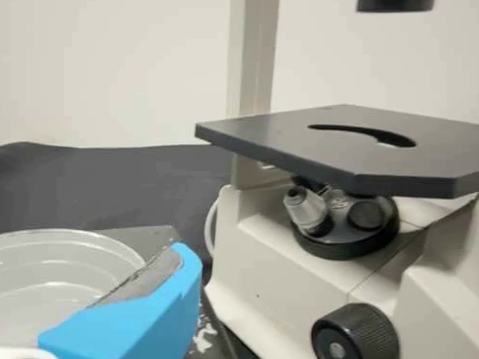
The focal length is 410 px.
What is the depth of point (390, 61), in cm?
87.9
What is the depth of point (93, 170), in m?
0.863
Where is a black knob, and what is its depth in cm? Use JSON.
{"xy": [354, 339], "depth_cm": 24.0}
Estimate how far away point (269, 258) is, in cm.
34.0
